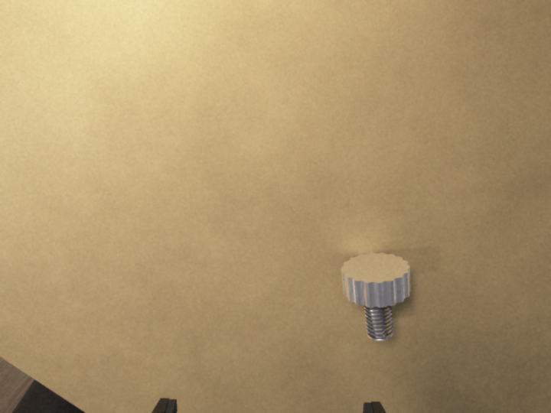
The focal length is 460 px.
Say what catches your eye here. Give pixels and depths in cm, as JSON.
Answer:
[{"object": "bolt", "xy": [376, 289], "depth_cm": 24.4}]

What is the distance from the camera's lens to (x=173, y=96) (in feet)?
0.803

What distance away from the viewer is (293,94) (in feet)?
0.813

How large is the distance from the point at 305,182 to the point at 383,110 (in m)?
0.059

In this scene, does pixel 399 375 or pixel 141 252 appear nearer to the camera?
pixel 141 252

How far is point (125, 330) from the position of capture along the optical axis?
0.286m

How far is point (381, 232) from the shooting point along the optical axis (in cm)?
27.5

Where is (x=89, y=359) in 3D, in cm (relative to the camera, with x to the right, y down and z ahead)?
(-11.8, 9.8, 29.1)

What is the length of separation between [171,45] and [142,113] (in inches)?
1.54

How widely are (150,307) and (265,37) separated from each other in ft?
0.567

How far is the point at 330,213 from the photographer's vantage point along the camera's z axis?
0.269m

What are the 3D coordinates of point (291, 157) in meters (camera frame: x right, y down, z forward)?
(0.009, -0.028, 0.258)

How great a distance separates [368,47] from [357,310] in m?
0.159

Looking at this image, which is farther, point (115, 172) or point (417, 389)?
point (417, 389)

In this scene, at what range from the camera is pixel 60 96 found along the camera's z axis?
0.794 feet

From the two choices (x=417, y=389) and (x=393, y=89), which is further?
(x=417, y=389)

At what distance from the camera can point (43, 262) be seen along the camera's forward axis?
270mm

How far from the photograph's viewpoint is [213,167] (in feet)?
0.845
